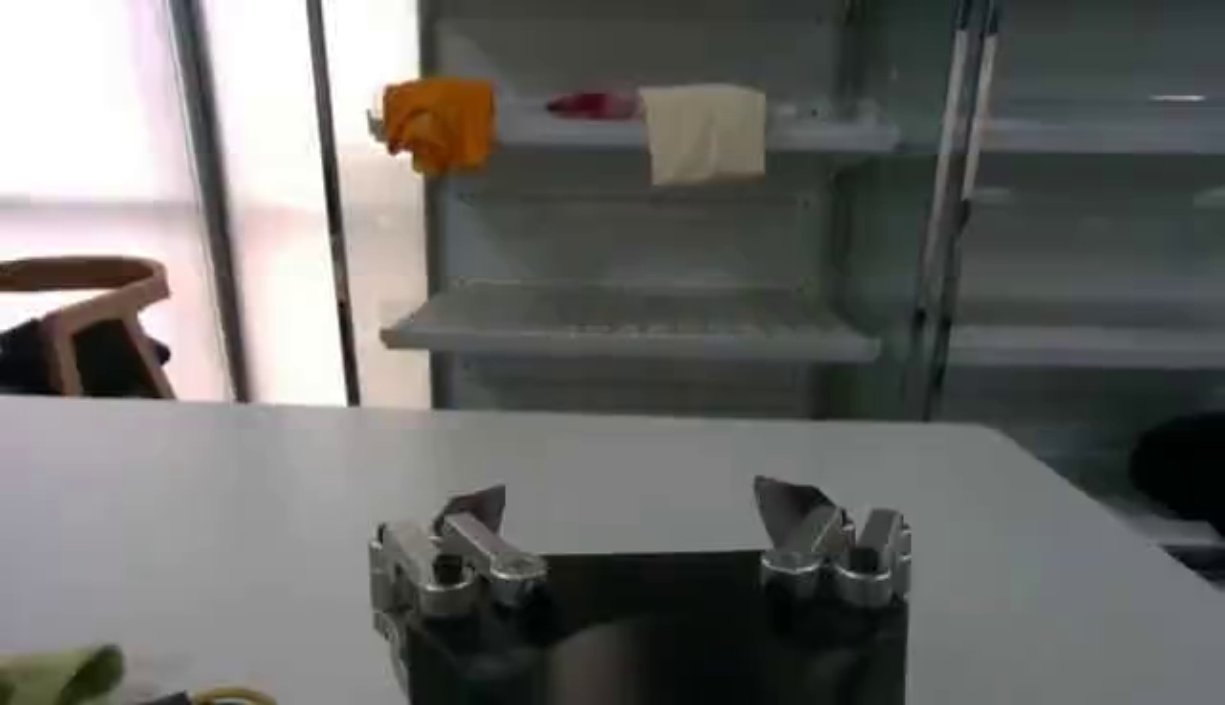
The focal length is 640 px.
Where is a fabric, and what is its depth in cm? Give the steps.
Location: (703, 117)
Edge pixels: (649, 137), (763, 129)
Span in the image = √((763 − 649)² + (137 − 129)²) = 114 px
Real span ≈ 19.0 cm
Depth = focal length × real span ÷ span in the image = 640 × 19.0 ÷ 114 = 106.7 cm
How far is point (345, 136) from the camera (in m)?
1.649
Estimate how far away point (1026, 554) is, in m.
0.401
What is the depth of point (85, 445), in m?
0.525
